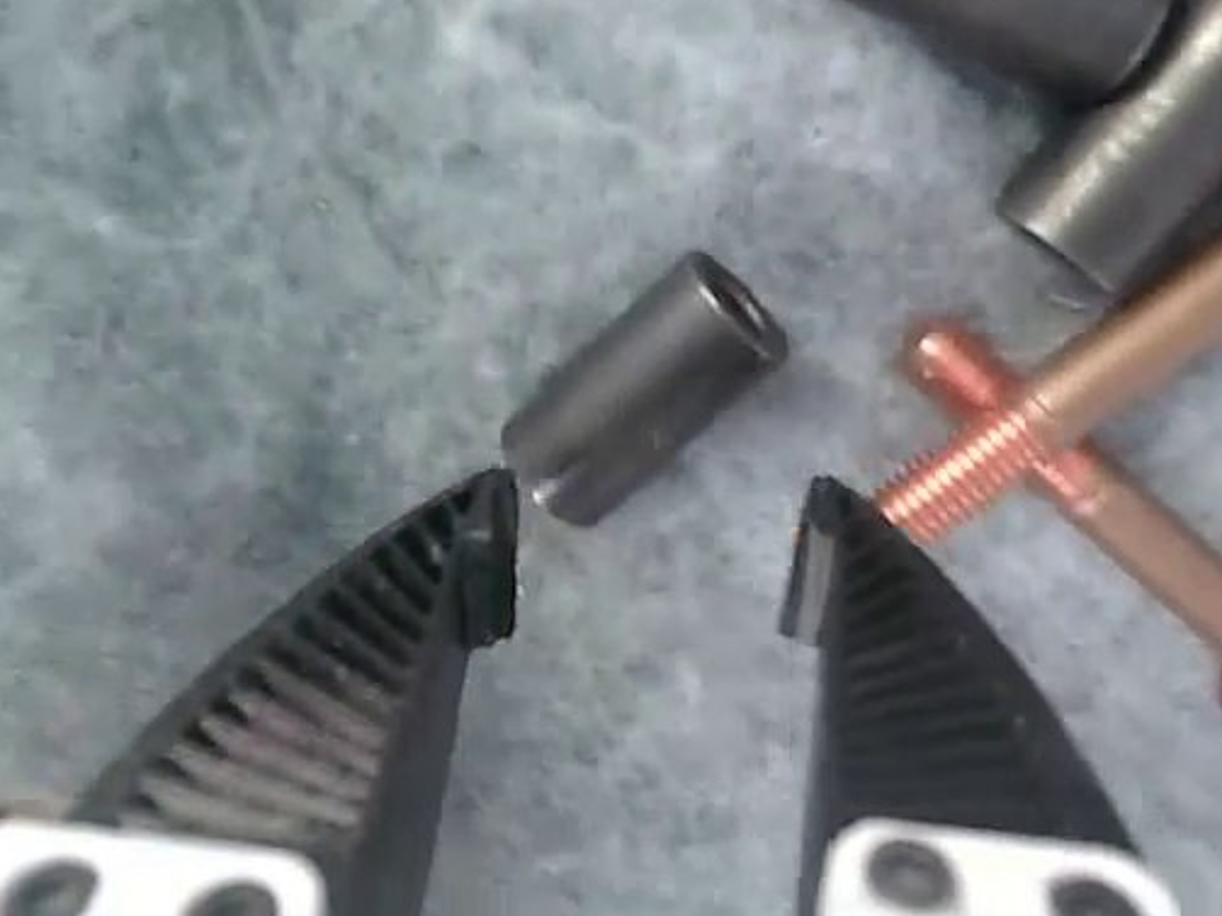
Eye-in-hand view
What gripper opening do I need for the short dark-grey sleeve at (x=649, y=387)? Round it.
2 cm
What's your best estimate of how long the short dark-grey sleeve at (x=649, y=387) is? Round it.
4 cm
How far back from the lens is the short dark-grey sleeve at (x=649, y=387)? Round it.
13 cm
